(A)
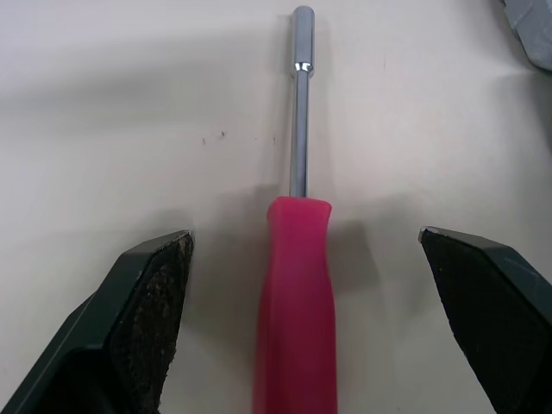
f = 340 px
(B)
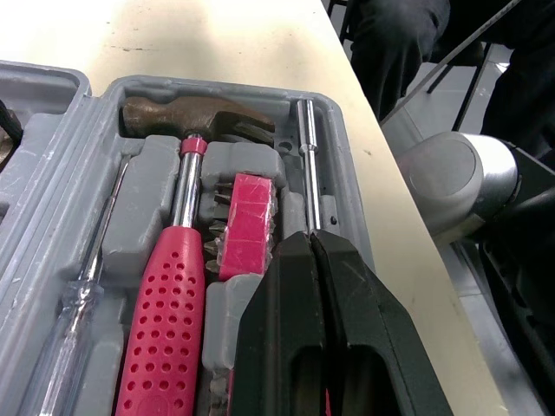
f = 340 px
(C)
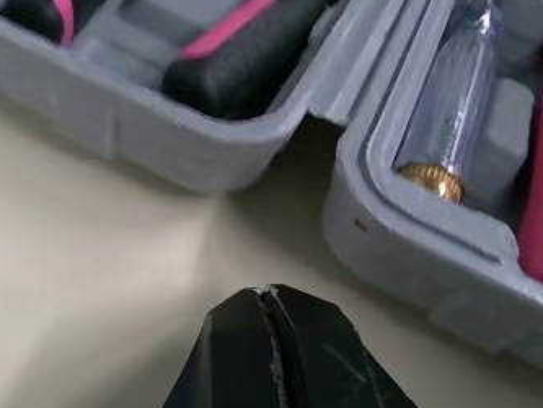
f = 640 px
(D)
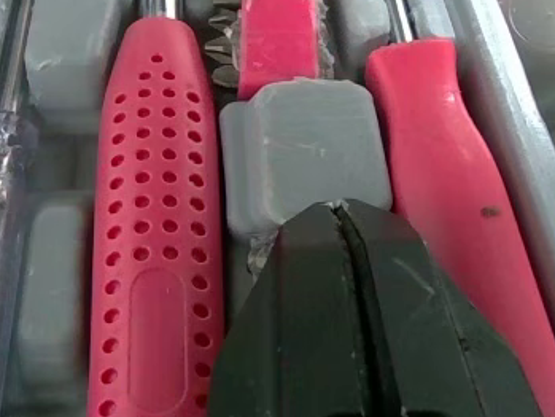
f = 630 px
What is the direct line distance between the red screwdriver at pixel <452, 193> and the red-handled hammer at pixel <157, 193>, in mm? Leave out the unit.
50
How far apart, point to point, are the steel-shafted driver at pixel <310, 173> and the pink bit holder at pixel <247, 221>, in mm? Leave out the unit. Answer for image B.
39
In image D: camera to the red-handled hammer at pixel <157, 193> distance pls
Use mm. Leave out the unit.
104
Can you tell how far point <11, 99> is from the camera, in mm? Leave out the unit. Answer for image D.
118
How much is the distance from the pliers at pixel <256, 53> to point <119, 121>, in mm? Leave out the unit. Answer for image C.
29
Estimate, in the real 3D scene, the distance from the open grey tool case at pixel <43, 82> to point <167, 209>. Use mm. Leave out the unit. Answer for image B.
100
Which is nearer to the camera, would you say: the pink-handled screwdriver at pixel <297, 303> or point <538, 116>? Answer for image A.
pink-handled screwdriver at pixel <297, 303>
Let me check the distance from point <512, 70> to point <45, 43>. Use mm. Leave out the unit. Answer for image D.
93
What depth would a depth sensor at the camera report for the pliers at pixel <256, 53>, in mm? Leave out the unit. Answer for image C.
118
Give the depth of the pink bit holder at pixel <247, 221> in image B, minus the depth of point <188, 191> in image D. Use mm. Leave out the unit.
27
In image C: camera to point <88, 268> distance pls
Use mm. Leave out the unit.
103
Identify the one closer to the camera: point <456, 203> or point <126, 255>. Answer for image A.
point <126, 255>
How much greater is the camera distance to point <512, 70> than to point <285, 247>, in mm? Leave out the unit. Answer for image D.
44
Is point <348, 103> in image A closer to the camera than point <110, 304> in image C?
no
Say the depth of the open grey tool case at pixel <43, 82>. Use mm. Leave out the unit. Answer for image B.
164
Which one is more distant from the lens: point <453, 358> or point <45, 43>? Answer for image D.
point <45, 43>
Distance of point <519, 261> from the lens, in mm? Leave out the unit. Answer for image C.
109
